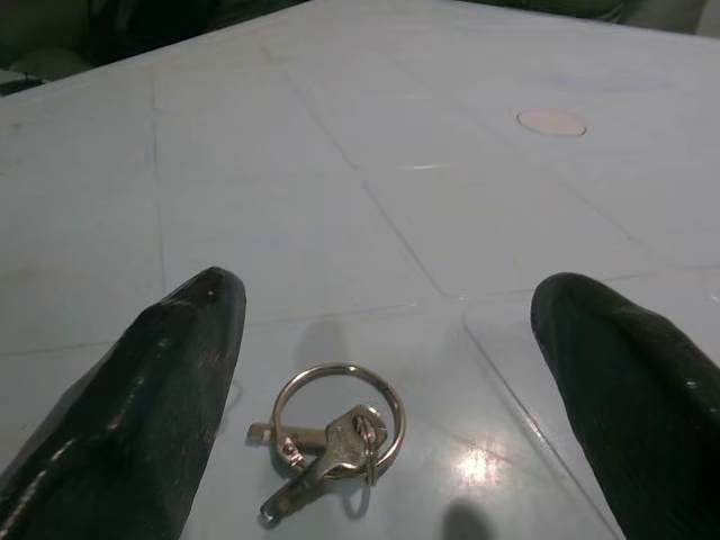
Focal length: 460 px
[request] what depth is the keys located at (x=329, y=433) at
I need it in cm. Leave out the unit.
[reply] 13
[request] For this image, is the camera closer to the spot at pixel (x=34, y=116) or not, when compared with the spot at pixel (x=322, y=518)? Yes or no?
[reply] no
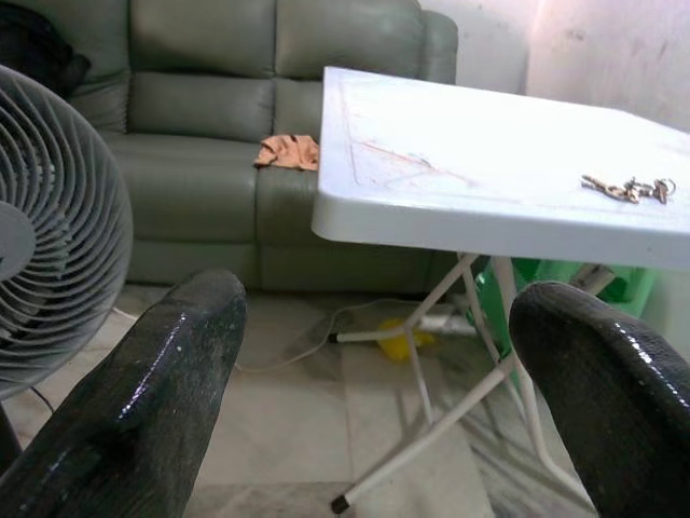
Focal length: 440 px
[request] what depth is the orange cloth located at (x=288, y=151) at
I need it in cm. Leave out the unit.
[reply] 130
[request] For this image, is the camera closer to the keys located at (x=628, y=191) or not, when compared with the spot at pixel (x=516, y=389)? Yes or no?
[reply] yes
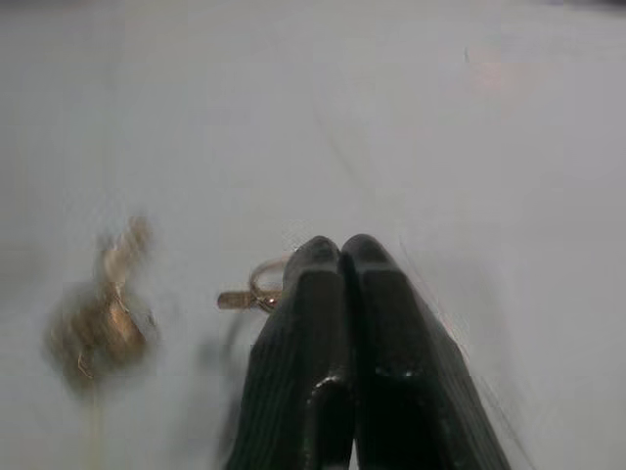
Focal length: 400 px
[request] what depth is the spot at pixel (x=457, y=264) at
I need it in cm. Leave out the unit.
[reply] 16
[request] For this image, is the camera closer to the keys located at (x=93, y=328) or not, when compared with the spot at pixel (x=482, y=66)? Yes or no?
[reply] yes
